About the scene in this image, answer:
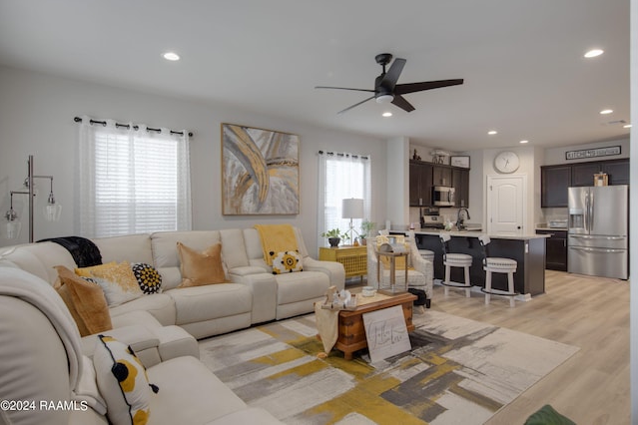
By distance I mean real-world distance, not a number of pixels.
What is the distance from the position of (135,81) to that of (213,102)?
0.95 meters

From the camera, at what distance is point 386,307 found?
3080mm

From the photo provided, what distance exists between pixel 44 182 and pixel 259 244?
7.88ft

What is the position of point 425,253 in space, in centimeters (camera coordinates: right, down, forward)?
(170, 66, 545)

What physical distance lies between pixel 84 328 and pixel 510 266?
15.3 ft

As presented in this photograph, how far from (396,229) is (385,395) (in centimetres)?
449

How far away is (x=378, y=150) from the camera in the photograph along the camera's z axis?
6.71m

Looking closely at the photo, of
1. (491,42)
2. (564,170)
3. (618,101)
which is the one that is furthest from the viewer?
(564,170)

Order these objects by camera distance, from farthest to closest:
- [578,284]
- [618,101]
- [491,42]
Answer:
[578,284] > [618,101] > [491,42]

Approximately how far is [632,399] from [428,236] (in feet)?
16.9

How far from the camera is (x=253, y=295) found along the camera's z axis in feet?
12.0

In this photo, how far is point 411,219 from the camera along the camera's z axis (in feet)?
24.0

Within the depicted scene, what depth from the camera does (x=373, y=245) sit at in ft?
15.6

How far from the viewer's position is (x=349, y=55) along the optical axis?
10.1ft

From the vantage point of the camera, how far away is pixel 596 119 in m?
5.16

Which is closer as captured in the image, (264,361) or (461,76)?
(264,361)

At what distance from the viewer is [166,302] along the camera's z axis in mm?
3054

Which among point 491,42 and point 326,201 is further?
point 326,201

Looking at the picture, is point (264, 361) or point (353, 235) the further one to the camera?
point (353, 235)

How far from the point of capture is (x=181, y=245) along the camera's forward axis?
3766 mm

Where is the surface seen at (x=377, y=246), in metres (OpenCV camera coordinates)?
(0.70, 0.41, 4.08)

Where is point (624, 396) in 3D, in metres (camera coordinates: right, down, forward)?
(2.07, 1.25, 2.33)

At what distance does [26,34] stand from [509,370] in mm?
4654
